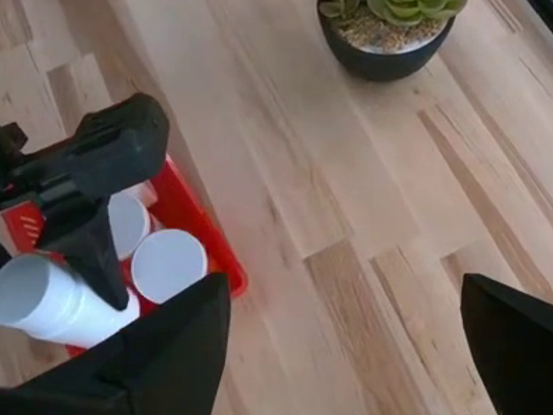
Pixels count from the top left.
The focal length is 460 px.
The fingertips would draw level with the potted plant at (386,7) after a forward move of 249 millimetres.
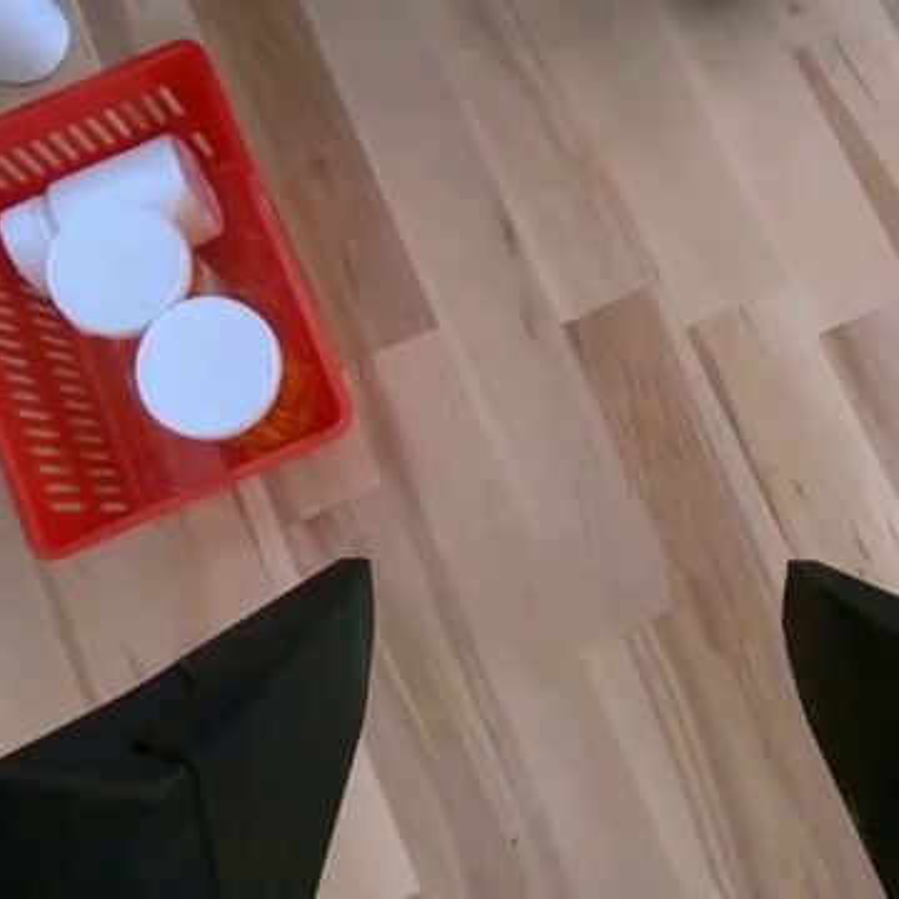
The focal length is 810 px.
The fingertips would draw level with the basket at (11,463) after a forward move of 147 millimetres.
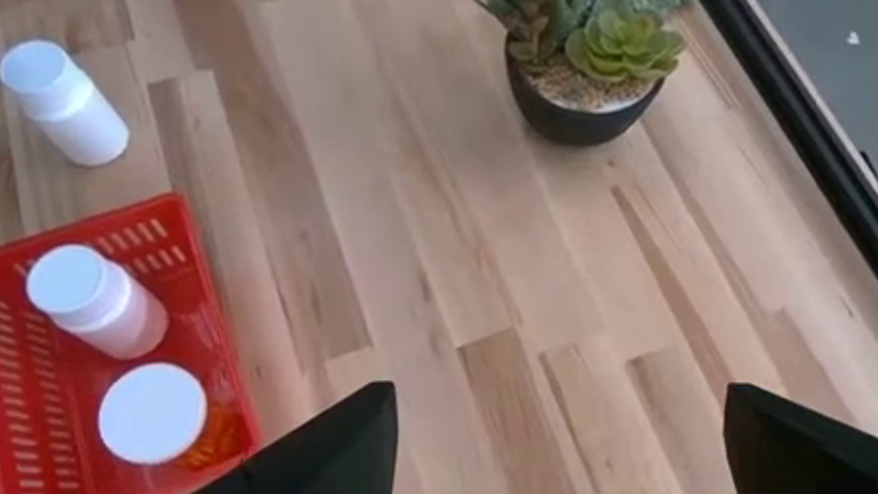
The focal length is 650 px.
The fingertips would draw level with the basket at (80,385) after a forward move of 220 millimetres.
